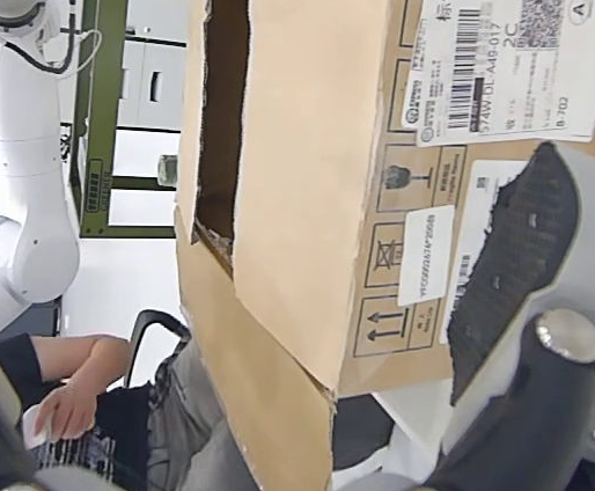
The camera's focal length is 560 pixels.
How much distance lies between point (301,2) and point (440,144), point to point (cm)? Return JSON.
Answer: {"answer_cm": 10.1}
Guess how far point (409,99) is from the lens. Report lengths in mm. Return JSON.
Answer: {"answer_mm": 244}
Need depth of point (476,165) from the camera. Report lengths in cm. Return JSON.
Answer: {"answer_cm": 27.4}
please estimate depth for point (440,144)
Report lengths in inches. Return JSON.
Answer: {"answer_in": 10.3}
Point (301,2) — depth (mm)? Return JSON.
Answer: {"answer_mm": 271}
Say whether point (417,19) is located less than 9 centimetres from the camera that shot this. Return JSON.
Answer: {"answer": false}
